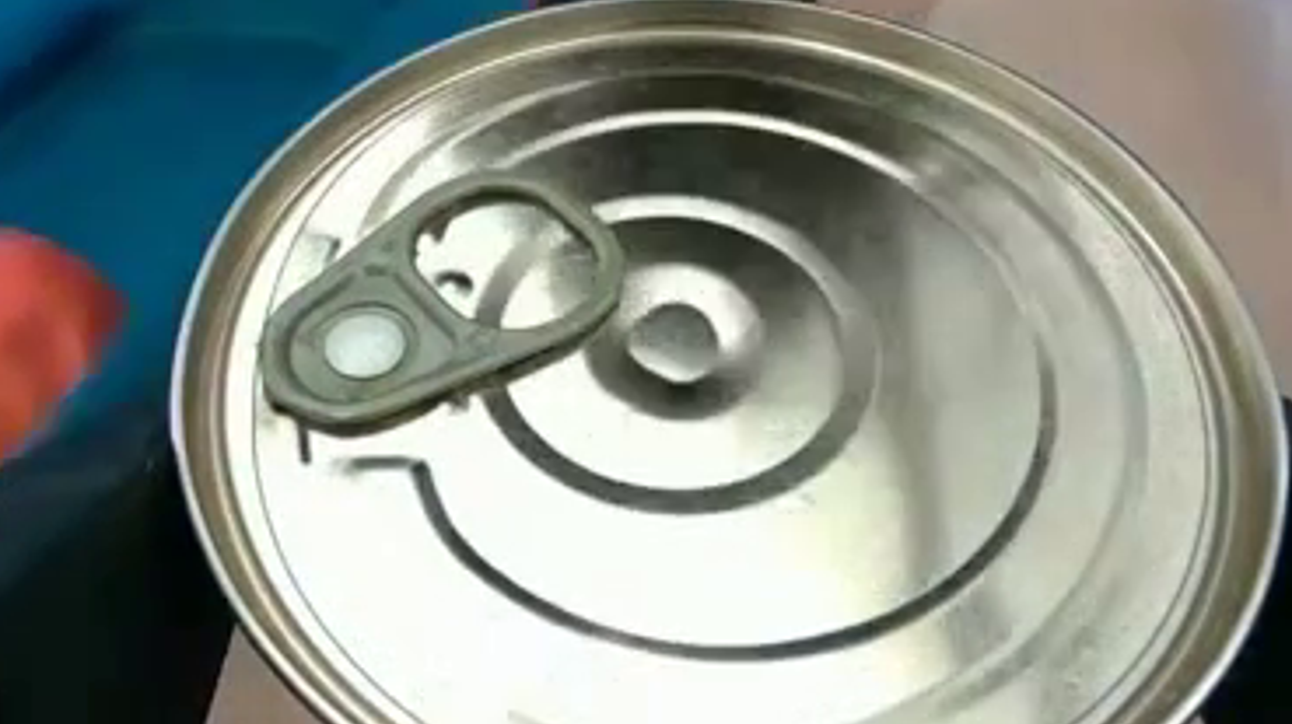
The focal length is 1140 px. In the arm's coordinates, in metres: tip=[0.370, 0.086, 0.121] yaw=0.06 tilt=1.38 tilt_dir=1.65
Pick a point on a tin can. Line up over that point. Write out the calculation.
Tin can: pixel (730, 403)
Where the gripper would land: (652, 401)
Error right in the picture ≈ 0.005 m
Error up in the picture ≈ -0.022 m
Picture right, in the arm's axes = (cos(yaw), sin(yaw)) = (cos(0.06), sin(0.06)) = (0.998, 0.060)
Picture up, in the arm's axes = (-sin(yaw), cos(yaw)) = (-0.060, 0.998)
Move = error right × picture right + error up × picture up = 0.005 × (0.998, 0.060) + (-0.022) × (-0.060, 0.998) = (0.006, -0.022) m
New position = tip + move = (0.370, 0.086) + (0.006, -0.022) = (0.376, 0.064) m
Length of the move = √(0.006² + (-0.022)²) = 0.023 m
Lined up before the move (within 0.02 m)? 0.023 ≥ 0.02, so no
